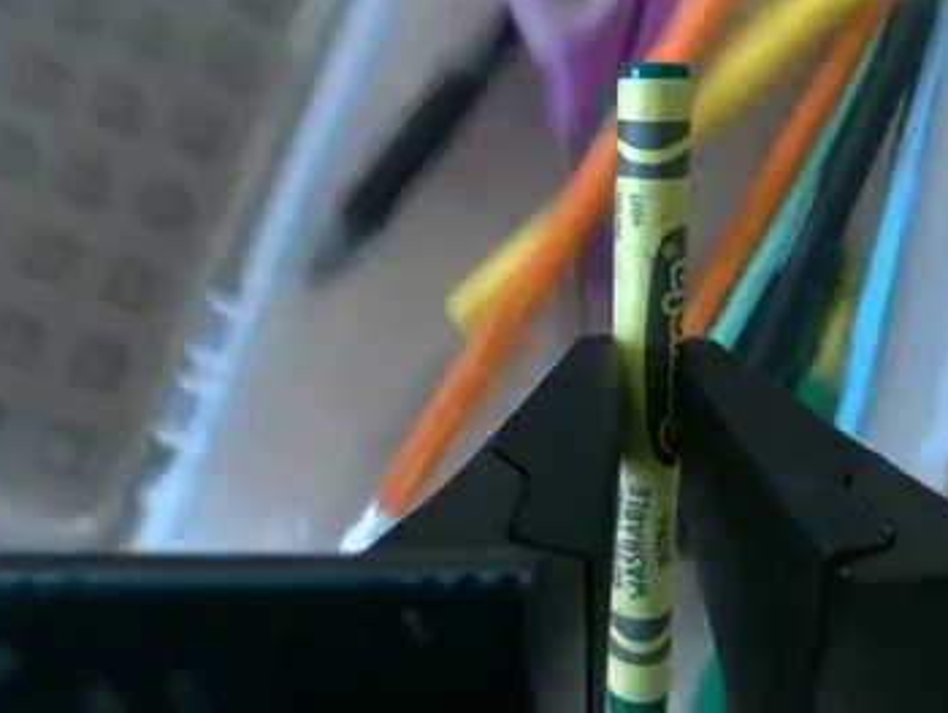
In the gripper frame, the vertical correction needed to align with the yellow-green crayon at (651, 323) is 13 mm up.
The lateral offset of the yellow-green crayon at (651, 323) from the gripper fingertips is 2 mm left.
